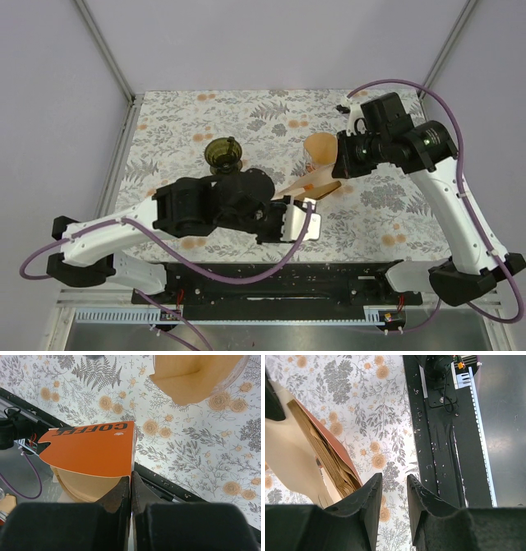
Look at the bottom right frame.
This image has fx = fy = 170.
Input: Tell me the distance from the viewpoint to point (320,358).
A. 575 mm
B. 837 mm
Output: A
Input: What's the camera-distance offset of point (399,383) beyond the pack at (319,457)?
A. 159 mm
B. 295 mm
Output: B
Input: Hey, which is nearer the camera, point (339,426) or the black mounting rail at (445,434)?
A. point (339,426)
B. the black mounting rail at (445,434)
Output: B
